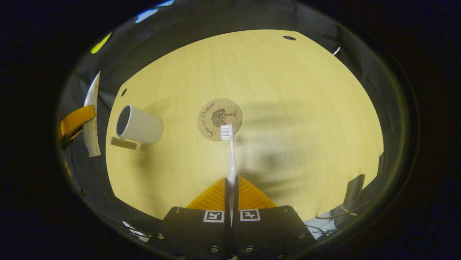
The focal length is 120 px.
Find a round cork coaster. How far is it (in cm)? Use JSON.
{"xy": [220, 113], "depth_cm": 24.6}
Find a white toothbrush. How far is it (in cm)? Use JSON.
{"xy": [226, 128], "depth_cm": 15.8}
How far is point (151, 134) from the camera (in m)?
0.238
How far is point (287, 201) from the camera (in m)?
0.180
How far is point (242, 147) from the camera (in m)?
0.223
